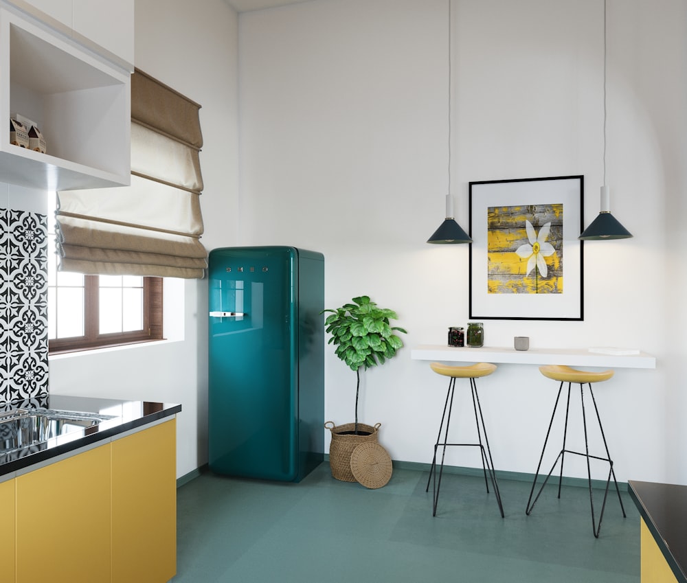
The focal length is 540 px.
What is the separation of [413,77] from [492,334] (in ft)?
6.50

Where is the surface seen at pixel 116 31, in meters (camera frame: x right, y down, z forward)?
(-0.91, -1.05, 2.20)

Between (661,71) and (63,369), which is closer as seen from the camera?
(63,369)

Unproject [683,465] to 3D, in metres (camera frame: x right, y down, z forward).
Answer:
(2.19, 1.12, 3.51)

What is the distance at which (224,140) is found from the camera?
14.0ft

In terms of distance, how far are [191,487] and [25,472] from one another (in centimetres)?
217

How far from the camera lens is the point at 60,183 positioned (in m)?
2.30

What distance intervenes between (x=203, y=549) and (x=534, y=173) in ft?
10.3

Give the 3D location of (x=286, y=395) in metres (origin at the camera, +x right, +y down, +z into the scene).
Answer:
(-0.39, 0.70, 3.69)

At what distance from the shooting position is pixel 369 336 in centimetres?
379

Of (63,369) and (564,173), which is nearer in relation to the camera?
(63,369)

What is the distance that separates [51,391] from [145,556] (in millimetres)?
949

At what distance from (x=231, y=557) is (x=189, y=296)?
5.81 ft

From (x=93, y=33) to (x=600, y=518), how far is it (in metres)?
3.29

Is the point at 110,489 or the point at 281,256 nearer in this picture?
the point at 110,489

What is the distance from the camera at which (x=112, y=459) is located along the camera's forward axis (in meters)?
2.02

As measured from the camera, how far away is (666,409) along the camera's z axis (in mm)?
3559

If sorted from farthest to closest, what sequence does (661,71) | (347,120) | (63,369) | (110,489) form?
(347,120), (661,71), (63,369), (110,489)

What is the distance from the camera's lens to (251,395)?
3.76m

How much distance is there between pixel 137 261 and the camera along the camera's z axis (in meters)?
3.20

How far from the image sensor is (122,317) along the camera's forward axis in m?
3.46

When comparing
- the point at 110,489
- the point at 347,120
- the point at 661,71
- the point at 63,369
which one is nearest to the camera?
the point at 110,489

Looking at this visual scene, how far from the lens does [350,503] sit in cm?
344
